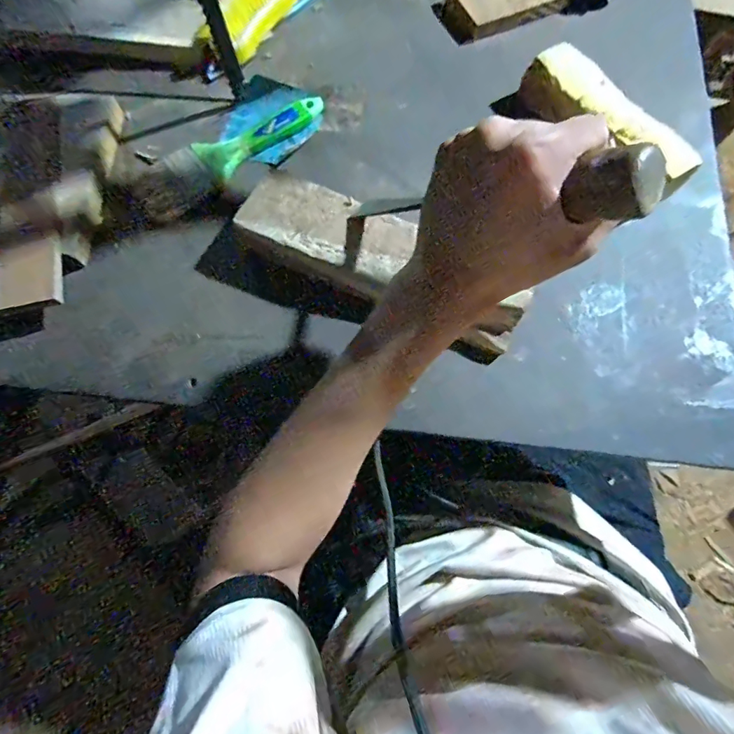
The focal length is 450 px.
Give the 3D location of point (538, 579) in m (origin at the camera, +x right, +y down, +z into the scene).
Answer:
(0.141, 0.175, 0.371)

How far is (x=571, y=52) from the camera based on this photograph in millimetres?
424

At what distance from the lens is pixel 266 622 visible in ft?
0.853

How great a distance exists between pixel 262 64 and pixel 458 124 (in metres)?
0.213

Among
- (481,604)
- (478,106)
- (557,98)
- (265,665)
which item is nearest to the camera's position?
(265,665)

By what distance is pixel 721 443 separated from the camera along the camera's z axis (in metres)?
0.346

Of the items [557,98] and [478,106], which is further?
[478,106]

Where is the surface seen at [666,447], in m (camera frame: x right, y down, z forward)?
(0.229, 0.061, 0.345)

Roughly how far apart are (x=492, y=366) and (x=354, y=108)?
0.305 m

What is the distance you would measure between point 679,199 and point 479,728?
45.5 cm

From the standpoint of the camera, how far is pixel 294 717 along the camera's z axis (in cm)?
22.3

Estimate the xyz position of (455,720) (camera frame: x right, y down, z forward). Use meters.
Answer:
(0.046, 0.185, 0.237)

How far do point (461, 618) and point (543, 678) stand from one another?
0.249 feet

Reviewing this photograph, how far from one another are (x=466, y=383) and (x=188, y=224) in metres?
0.292

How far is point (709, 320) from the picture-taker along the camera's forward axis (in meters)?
0.381

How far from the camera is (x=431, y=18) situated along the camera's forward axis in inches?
19.54

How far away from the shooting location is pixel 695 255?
402mm

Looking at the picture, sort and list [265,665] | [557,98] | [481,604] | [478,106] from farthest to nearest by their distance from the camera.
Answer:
[478,106] > [557,98] > [481,604] > [265,665]

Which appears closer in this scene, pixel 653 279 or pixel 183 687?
pixel 183 687

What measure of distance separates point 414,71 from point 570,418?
0.392 m

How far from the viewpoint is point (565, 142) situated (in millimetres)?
207

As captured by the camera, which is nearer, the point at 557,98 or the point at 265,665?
the point at 265,665

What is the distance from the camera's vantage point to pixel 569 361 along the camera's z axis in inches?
14.57
